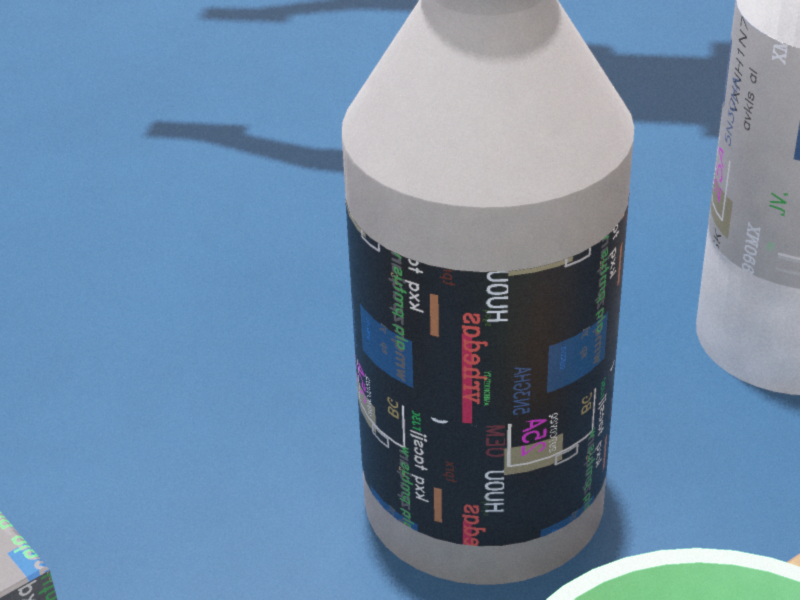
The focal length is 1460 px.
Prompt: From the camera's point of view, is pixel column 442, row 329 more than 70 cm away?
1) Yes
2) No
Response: 2)

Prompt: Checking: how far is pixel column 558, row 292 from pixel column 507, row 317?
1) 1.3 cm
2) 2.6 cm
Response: 1)

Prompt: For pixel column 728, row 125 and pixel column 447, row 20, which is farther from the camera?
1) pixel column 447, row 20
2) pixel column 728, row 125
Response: 2)

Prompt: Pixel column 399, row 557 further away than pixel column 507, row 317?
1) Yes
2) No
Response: 1)

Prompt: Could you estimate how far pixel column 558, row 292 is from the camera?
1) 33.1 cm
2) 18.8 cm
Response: 1)

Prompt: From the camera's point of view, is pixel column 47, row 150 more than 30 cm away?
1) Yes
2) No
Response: 1)

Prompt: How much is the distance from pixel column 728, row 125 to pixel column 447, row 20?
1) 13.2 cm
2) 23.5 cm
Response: 1)

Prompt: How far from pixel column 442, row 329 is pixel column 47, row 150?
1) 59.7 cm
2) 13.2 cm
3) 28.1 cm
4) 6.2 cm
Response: 3)

